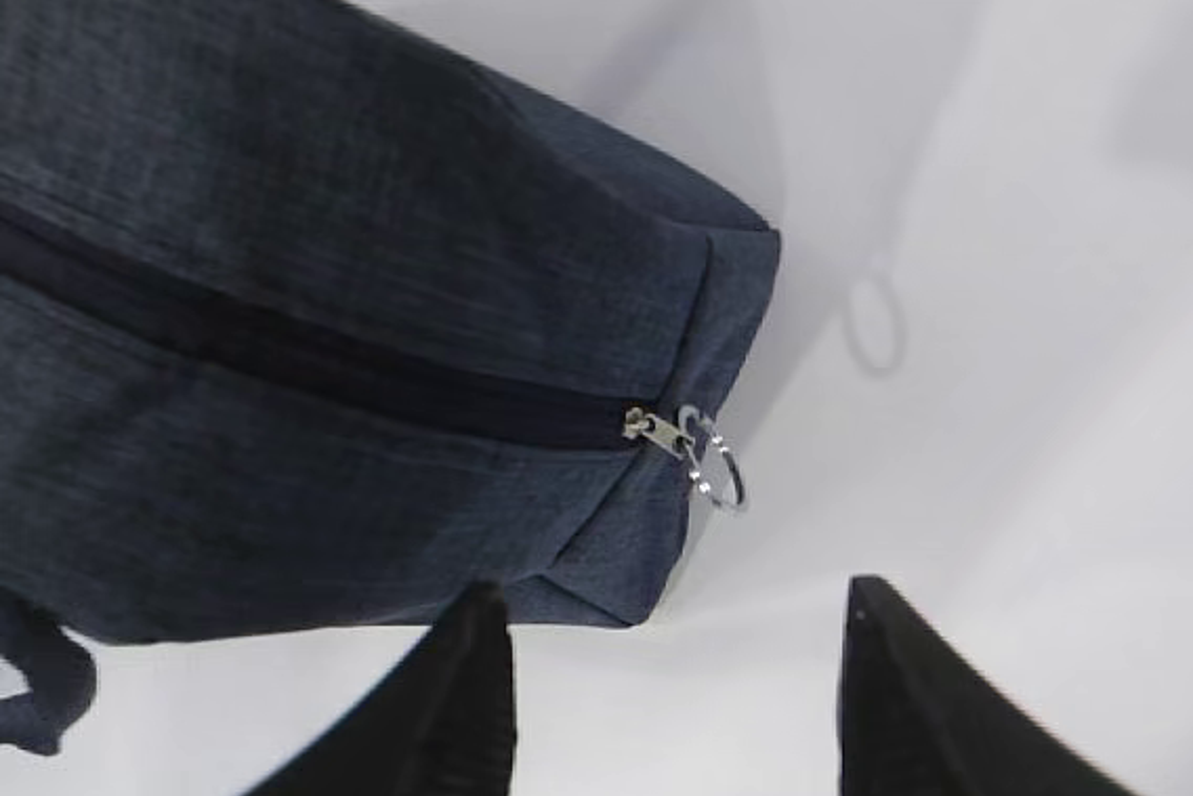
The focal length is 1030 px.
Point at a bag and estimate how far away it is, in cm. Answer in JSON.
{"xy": [370, 332], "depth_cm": 16.8}
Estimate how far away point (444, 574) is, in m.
0.199
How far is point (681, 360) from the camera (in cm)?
23.6
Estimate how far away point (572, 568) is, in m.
0.253
